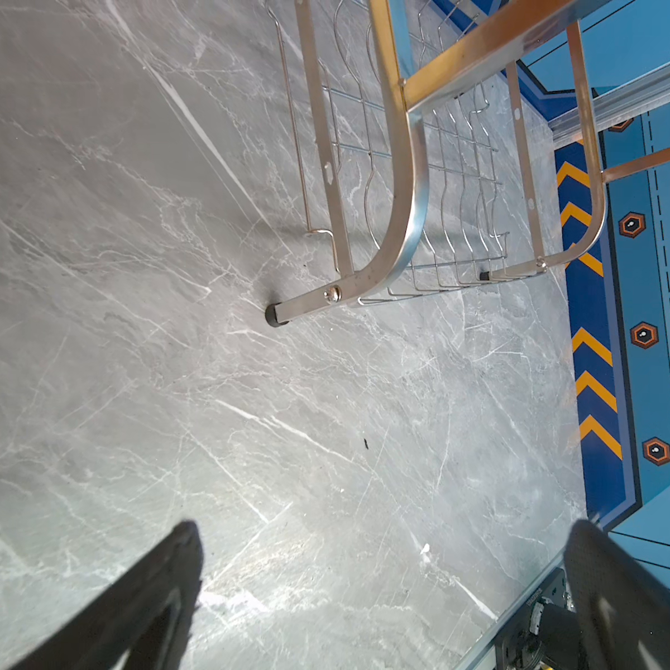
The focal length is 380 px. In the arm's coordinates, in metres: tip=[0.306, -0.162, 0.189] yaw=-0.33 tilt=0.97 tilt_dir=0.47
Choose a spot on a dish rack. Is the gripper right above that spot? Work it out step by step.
Dish rack: pixel (409, 173)
Spot straight below the gripper: (163, 462)
Gap right in the picture ≈ 0.043 m
Gap up in the picture ≈ 0.125 m
Picture right, in the arm's axes = (cos(yaw), sin(yaw)) = (cos(-0.33), sin(-0.33)) = (0.946, -0.324)
Picture up, in the arm's axes = (-sin(yaw), cos(yaw)) = (0.324, 0.946)
Move = gap right × picture right + gap up × picture up = 0.043 × (0.946, -0.324) + 0.125 × (0.324, 0.946) = (0.081, 0.104) m
New position = tip + move = (0.306, -0.162) + (0.081, 0.104) = (0.387, -0.058) m
Length of the move = √(0.081² + 0.104²) = 0.132 m
Lined up (within 0.02 m)? 0.132 ≥ 0.02, so no
